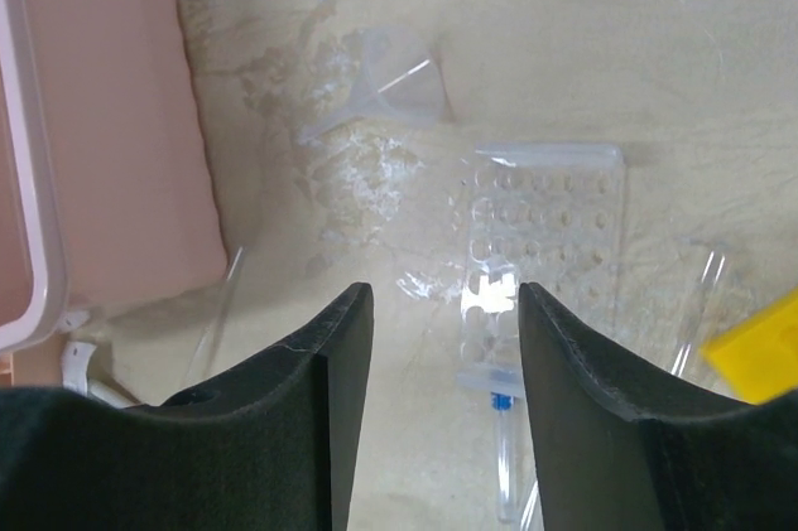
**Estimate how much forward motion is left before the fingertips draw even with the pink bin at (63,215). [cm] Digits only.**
10.4

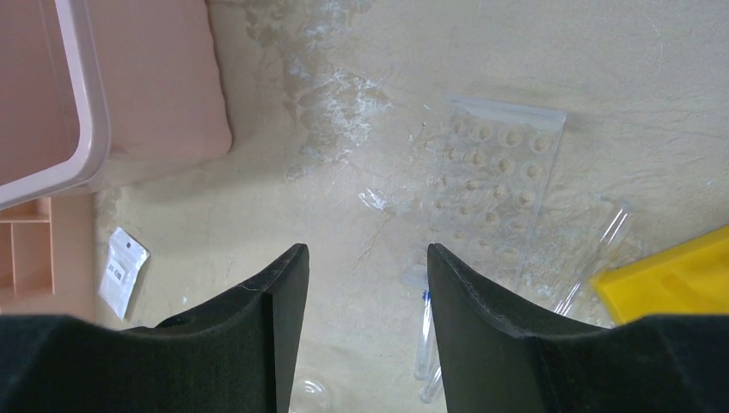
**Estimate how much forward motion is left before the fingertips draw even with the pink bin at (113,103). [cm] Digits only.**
11.4

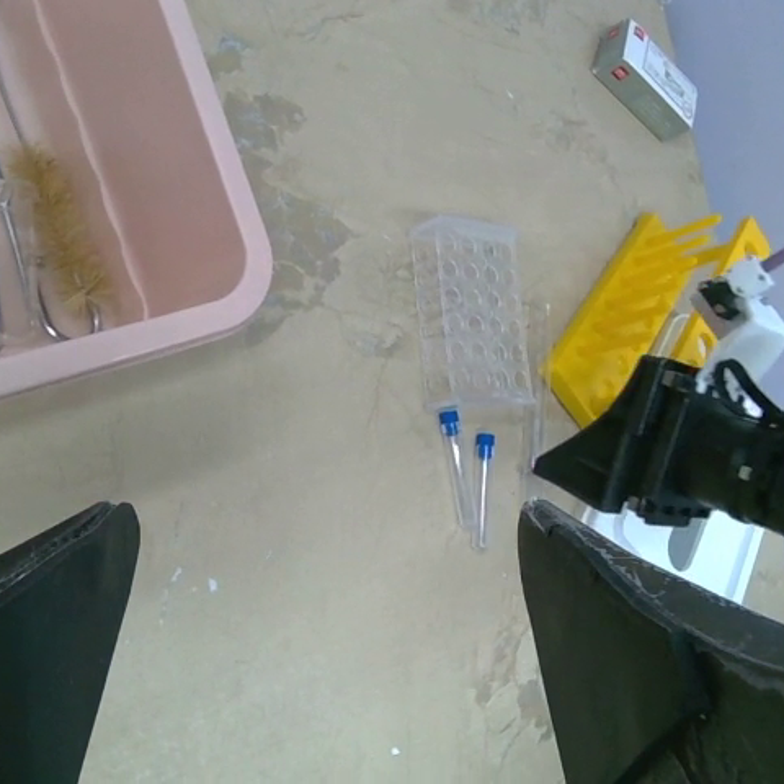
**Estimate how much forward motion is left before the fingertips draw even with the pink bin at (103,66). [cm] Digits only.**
24.5

